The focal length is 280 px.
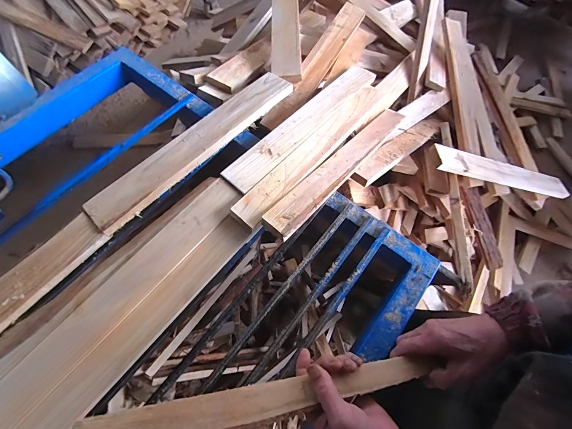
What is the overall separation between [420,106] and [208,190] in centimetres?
64.7

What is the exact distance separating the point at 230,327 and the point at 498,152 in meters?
0.962

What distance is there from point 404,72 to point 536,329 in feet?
2.445

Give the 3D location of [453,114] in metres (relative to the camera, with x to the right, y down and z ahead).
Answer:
(0.505, -0.302, 0.852)

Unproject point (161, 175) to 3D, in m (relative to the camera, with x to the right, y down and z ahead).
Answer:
(-0.229, -0.073, 0.520)

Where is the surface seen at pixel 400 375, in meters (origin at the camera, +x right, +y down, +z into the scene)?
(0.144, 0.202, 0.354)

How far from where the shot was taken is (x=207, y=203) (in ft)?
1.601

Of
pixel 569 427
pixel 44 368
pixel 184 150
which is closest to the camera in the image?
pixel 569 427

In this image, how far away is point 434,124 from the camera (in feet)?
2.734

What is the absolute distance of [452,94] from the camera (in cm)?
82.1

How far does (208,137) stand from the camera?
0.561 m

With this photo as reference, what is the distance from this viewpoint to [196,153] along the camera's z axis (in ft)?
1.792

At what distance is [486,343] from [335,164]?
374 mm

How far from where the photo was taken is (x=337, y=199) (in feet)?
1.796

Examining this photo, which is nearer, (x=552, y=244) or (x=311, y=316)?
(x=311, y=316)

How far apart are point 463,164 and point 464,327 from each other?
46.0cm

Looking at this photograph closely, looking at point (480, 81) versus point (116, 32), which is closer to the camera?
point (480, 81)

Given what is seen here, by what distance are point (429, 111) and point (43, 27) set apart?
62.61 inches

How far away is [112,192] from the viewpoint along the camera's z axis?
50.7cm

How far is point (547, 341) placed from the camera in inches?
12.14

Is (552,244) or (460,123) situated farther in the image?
(552,244)

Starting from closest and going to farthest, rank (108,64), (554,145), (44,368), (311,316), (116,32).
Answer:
(44,368)
(108,64)
(311,316)
(116,32)
(554,145)

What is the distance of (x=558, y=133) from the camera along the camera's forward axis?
1605 millimetres
